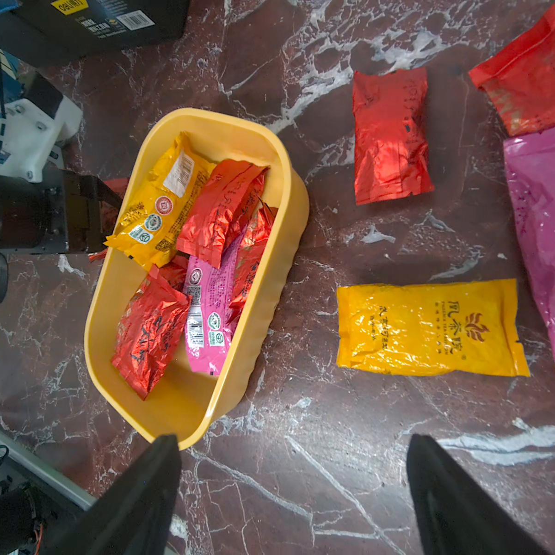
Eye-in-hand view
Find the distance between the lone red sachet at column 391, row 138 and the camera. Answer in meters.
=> 0.218 meters.
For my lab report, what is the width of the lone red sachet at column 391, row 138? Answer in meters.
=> 0.048 meters.
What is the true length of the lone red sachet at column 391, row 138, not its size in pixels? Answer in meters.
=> 0.093 meters.
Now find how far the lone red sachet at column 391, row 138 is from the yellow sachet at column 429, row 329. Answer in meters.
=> 0.124 meters.
